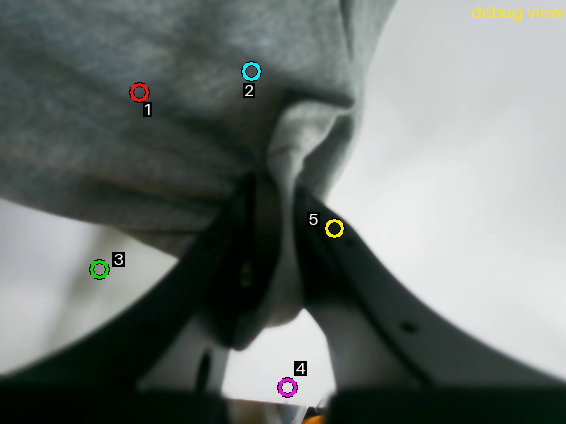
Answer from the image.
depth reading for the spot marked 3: 0.15 meters
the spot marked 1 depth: 0.11 meters
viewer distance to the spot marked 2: 0.11 meters
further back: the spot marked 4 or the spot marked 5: the spot marked 4
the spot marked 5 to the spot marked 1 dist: 0.08 meters
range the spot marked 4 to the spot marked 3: 0.14 meters
